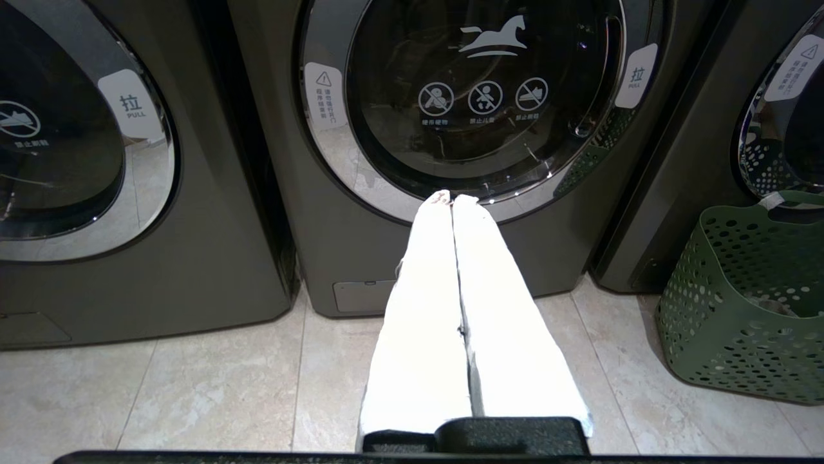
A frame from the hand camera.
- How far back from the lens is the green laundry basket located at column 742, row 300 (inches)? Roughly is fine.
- 27 inches
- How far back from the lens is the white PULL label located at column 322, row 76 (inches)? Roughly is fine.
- 23 inches
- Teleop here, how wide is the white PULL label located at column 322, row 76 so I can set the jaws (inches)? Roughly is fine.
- 2 inches
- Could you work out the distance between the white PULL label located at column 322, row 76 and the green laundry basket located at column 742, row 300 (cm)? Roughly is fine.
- 75 centimetres
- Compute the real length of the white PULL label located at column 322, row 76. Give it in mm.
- 90 millimetres
